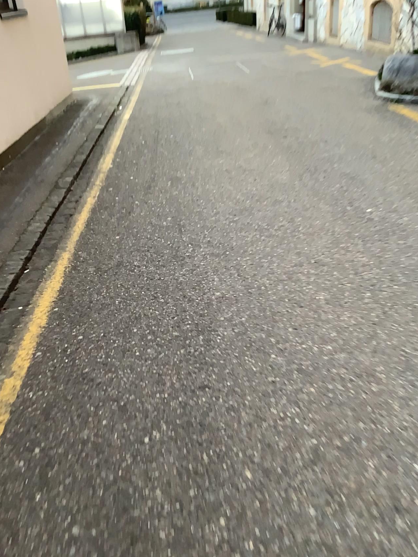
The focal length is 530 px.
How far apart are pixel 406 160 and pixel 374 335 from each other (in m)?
2.65

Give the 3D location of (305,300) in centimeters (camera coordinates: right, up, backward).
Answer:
(45, -11, -249)

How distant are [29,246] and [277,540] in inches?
102

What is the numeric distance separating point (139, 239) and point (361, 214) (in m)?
1.44

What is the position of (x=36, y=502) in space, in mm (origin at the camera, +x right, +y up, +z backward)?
(-524, -682, -1584)

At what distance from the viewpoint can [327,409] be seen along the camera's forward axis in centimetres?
182

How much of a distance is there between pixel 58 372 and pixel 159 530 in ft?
3.02

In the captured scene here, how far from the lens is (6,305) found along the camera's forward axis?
2.72m

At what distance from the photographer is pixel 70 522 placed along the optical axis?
1509 mm

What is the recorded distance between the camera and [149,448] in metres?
1.74

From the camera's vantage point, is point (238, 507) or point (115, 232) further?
point (115, 232)

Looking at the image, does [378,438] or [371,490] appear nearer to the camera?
[371,490]

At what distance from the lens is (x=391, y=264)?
2.75 metres

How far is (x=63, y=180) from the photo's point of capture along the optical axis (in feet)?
15.5

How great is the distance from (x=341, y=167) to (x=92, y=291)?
247 centimetres

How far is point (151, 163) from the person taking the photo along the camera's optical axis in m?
4.93

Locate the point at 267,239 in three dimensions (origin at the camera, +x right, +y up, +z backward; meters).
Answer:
(0.36, 0.24, -3.18)

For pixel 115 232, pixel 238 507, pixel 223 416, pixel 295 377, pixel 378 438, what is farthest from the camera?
pixel 115 232

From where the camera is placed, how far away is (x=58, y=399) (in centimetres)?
201

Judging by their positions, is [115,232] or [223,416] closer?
[223,416]

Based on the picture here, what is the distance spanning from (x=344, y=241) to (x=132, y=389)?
5.31ft

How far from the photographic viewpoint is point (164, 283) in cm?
279

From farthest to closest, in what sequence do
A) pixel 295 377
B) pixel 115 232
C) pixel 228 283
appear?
1. pixel 115 232
2. pixel 228 283
3. pixel 295 377
